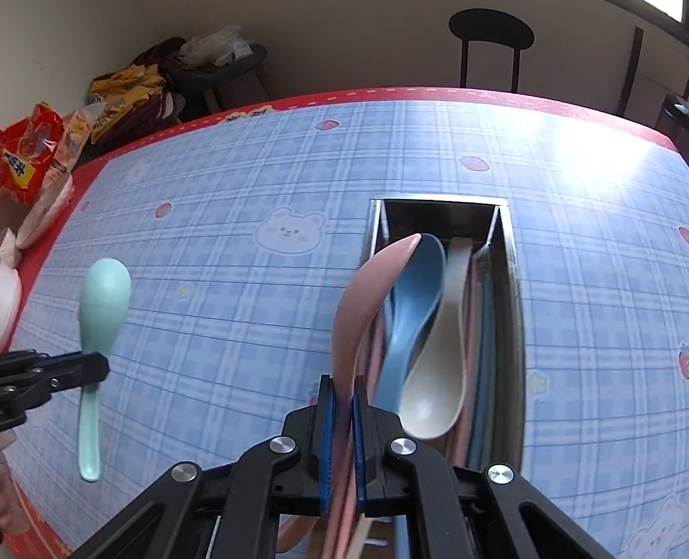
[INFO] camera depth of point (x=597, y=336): 17.1cm.
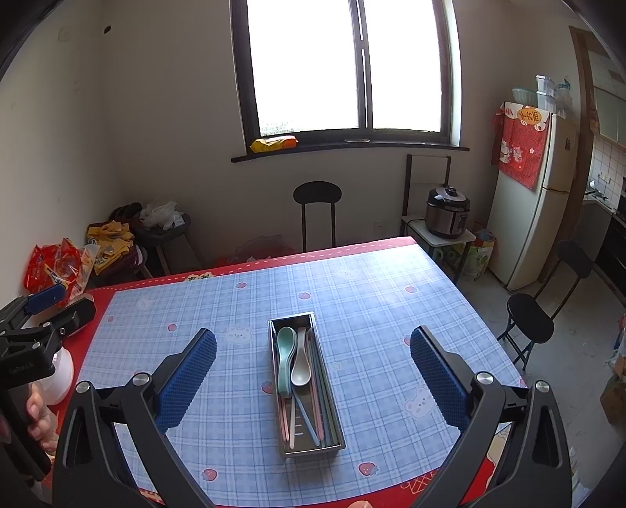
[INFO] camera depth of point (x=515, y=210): 122.8cm.
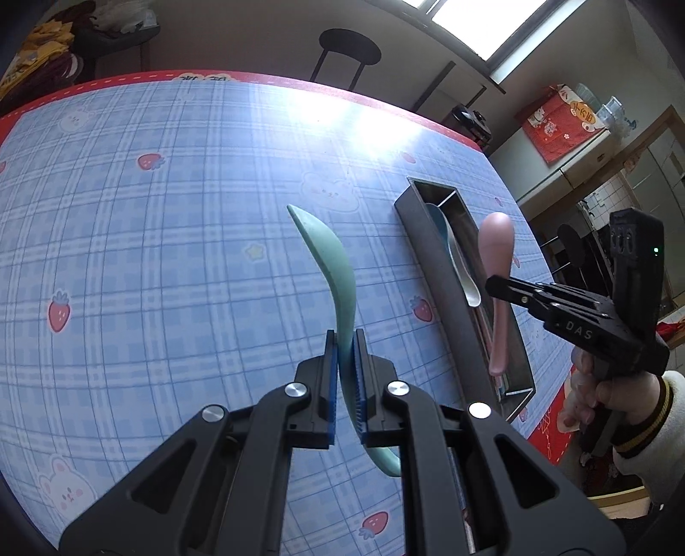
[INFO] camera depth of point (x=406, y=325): 23.7cm.
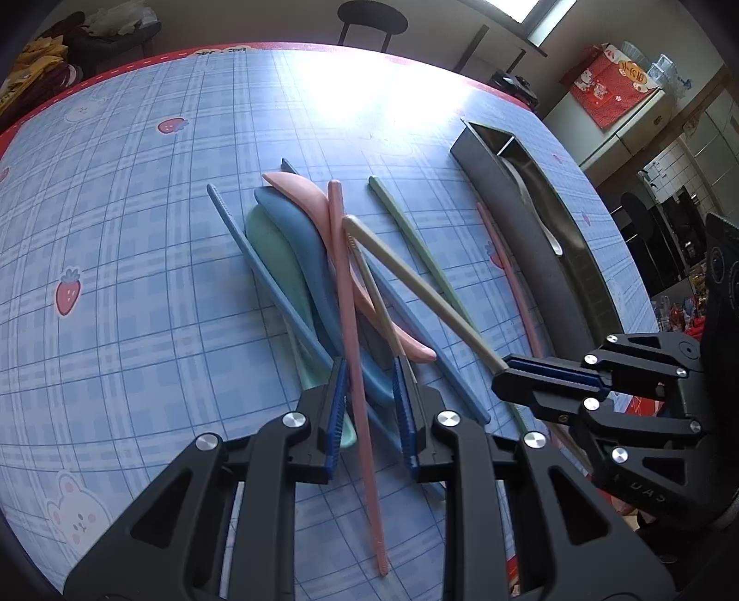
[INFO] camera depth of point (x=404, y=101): 28.7cm.
